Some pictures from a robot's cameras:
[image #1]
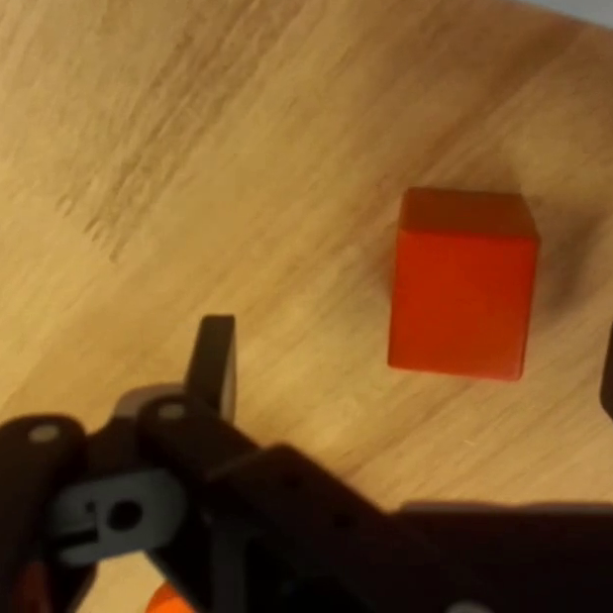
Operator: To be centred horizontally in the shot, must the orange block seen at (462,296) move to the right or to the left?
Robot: left
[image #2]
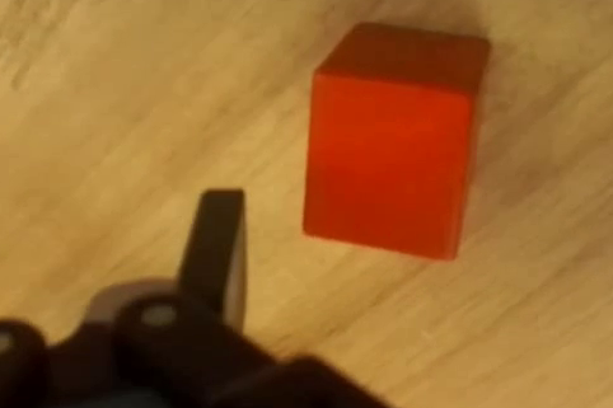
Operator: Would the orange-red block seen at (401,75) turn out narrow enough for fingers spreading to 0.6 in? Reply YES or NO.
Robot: NO
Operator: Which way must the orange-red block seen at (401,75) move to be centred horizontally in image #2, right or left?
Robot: left
